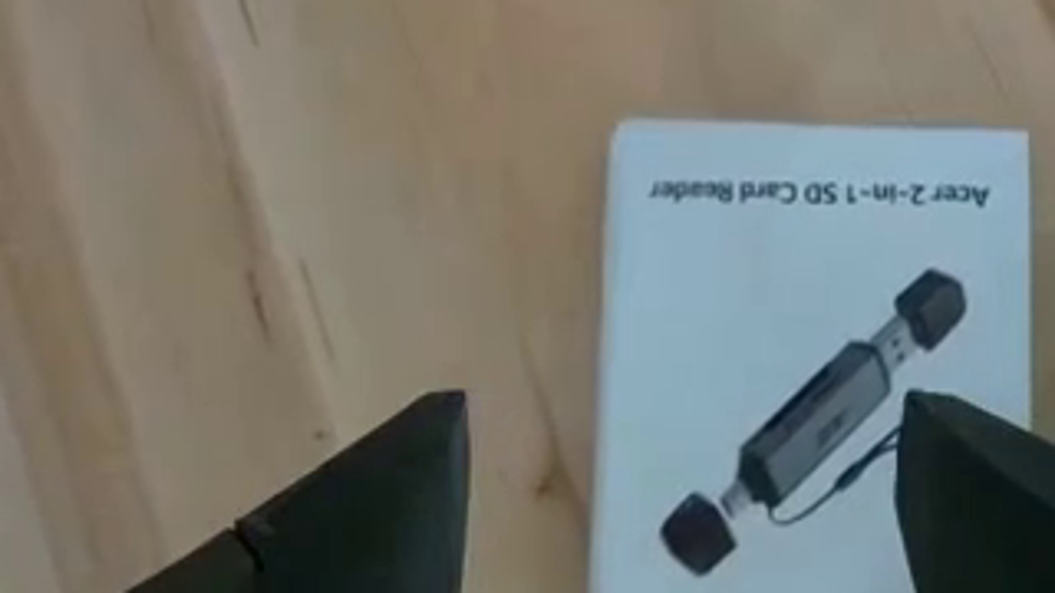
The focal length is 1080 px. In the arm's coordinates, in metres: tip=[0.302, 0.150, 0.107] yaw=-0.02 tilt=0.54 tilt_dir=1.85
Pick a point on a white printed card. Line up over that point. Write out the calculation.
White printed card: at (806, 420)
Going straight down, the gripper lands at: (746, 448)
Offset right in the picture ≈ 0.012 m
Offset up in the picture ≈ 0.005 m
Picture right, in the arm's axes = (cos(yaw), sin(yaw)) = (cos(-0.02), sin(-0.02)) = (1.000, -0.020)
Picture up, in the arm's axes = (-sin(yaw), cos(yaw)) = (0.020, 1.000)
Move = offset right · picture right + offset up · picture up = 0.012 · (1.000, -0.020) + 0.005 · (0.020, 1.000) = (0.012, 0.005) m
Target = tip + move = (0.302, 0.150) + (0.012, 0.005) = (0.314, 0.155) m
Length of the move = √(0.012² + 0.005²) = 0.013 m
Lined up before moving (within 0.02 m)? 0.013 < 0.02, so yes
